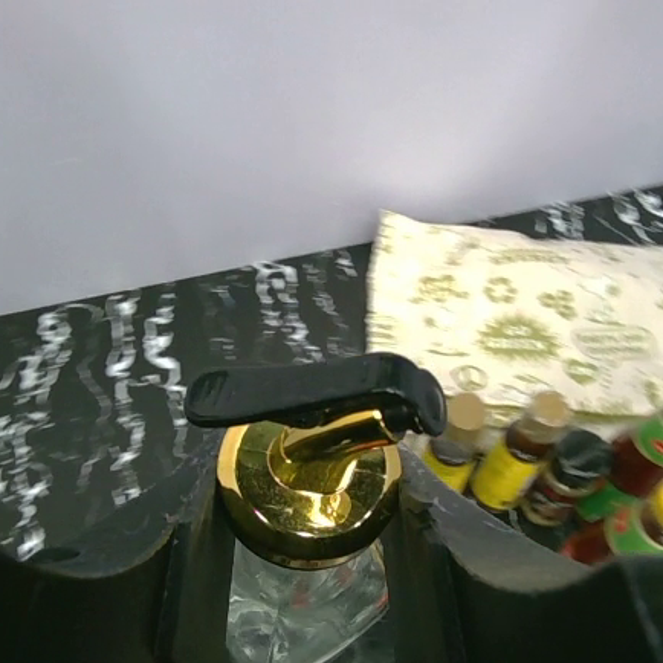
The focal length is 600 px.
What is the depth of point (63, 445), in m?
0.545
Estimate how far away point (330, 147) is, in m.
0.563
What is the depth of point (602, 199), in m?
0.723
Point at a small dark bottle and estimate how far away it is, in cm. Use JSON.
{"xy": [576, 472], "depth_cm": 41.8}
